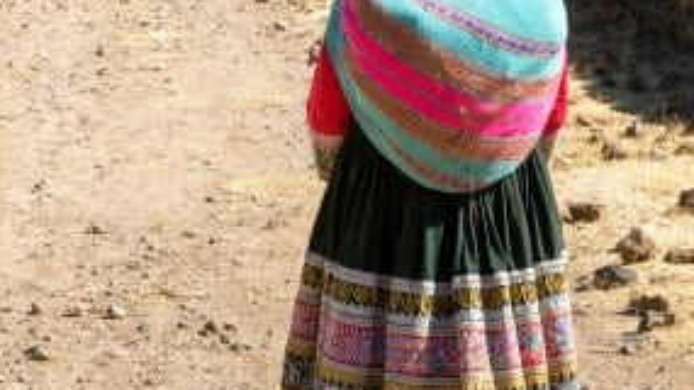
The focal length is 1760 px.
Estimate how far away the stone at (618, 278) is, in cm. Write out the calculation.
Opposite edges: (590, 282), (639, 274)
True size ≈ 20.1 cm
Apparent size = √((639 - 590)² + (282 - 274)²) = 50 px
Depth = focal length × true size / apparent size = 1760 × 20.1 / 50 = 707.5 cm
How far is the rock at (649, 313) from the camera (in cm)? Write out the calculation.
Opposite edges: (627, 313), (676, 313)
True size ≈ 18.5 cm
Apparent size = 676 - 627 = 49 px
Depth = focal length × true size / apparent size = 1760 × 18.5 / 49 = 664.5 cm
